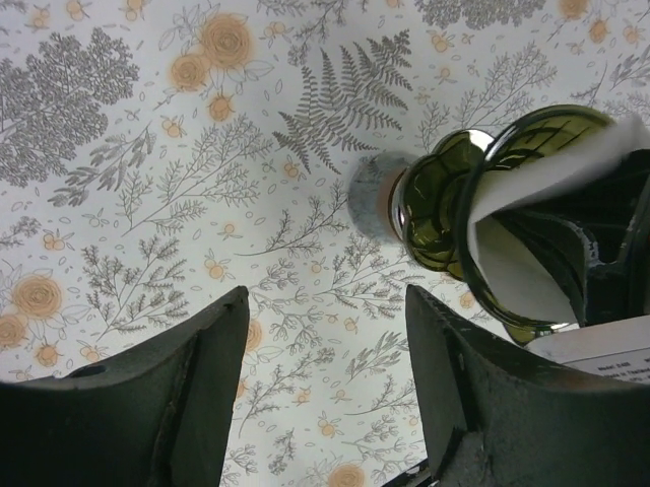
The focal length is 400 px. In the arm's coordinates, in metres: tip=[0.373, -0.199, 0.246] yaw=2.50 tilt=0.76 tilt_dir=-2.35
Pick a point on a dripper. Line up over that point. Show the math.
Dripper: at (432, 204)
Going straight down, the gripper lands at: (295, 238)
Error right in the image ≈ 0.073 m
Error up in the image ≈ 0.033 m
Image right, in the arm's axes = (cos(yaw), sin(yaw)) = (cos(2.50), sin(2.50)) = (-0.801, 0.598)
Image up, in the arm's axes = (-sin(yaw), cos(yaw)) = (-0.598, -0.801)
Move = error right * image right + error up * image up = 0.073 * (-0.801, 0.598) + 0.033 * (-0.598, -0.801) = (-0.078, 0.017) m
Target = tip + move = (0.373, -0.199) + (-0.078, 0.017) = (0.295, -0.182) m
Distance to move = sqrt((-0.078)^2 + 0.017^2) = 0.080 m
Lined up to begin with (within 0.02 m)? 0.080 >= 0.02, so no
